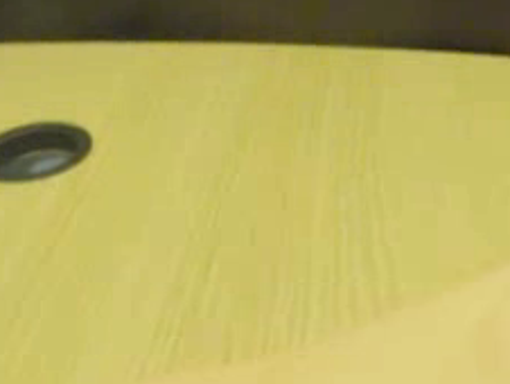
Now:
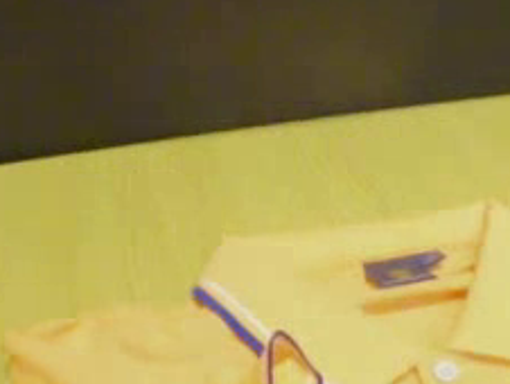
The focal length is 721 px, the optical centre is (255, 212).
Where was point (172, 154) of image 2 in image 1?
out of view
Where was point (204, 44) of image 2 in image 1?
out of view
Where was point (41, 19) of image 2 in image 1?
out of view
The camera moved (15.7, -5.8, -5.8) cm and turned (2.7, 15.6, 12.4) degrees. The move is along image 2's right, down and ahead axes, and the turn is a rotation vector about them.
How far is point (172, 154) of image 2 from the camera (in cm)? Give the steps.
In image 1: out of view, so can't triangulate
Depth by eye: about 48.1 cm
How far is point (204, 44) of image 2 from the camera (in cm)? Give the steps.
In image 1: out of view, so can't triangulate
Depth by eye: about 47.5 cm
